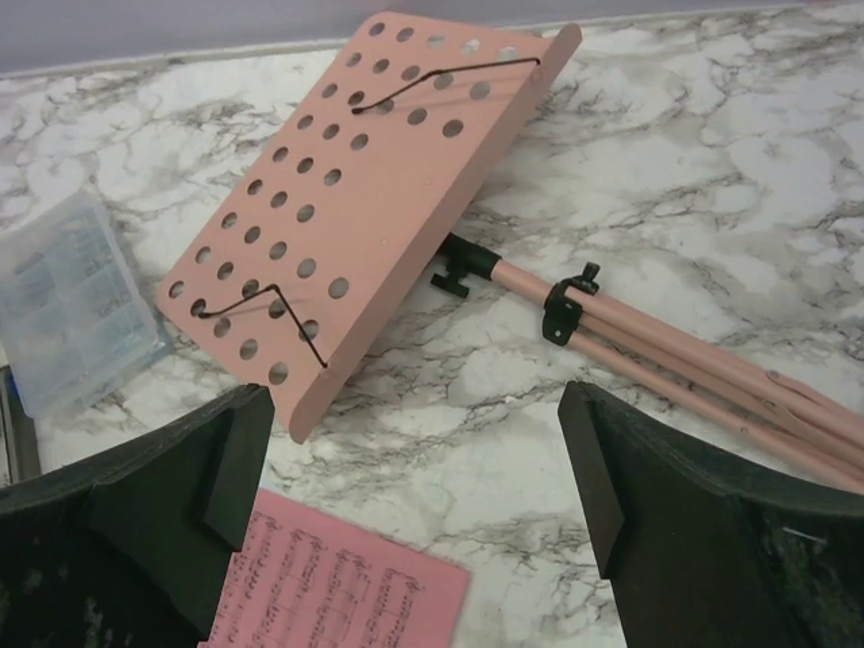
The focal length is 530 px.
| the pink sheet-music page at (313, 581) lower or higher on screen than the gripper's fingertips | lower |
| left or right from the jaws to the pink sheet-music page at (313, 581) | left |
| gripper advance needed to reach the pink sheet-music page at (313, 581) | 0.038 metres |
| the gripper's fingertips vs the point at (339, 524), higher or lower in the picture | higher |
